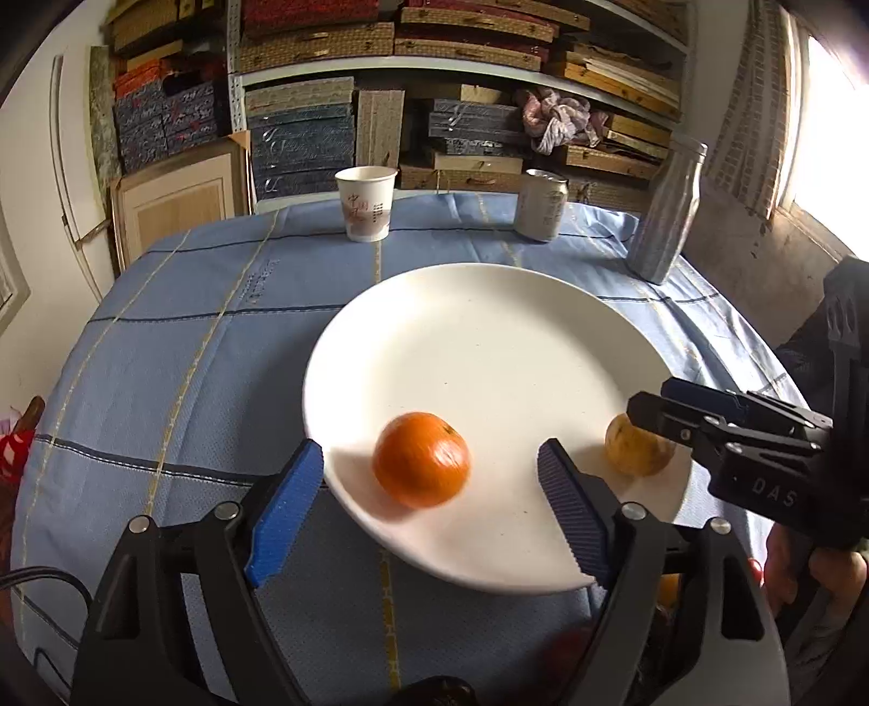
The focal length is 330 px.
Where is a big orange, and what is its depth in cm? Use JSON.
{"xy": [421, 461], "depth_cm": 13.2}
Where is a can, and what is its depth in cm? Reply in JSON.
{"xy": [541, 202], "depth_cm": 37.2}
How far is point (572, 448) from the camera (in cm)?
19.5
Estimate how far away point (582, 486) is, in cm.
8.2
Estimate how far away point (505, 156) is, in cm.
109.0
